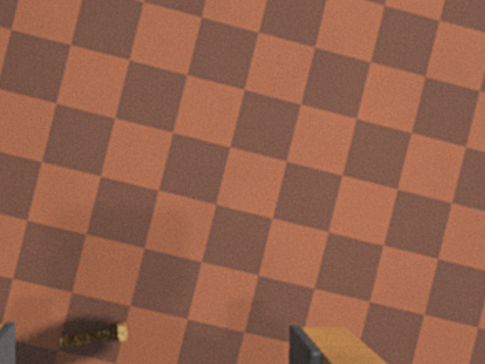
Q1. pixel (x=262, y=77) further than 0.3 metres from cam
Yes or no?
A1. no

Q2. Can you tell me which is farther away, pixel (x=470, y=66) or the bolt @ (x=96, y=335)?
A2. pixel (x=470, y=66)

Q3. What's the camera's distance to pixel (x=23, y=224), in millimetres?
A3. 180 millimetres

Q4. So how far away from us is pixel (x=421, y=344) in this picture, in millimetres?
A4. 217 millimetres

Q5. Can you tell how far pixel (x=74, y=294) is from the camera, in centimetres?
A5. 18.6 centimetres

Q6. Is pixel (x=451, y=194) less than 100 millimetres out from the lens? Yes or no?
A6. no

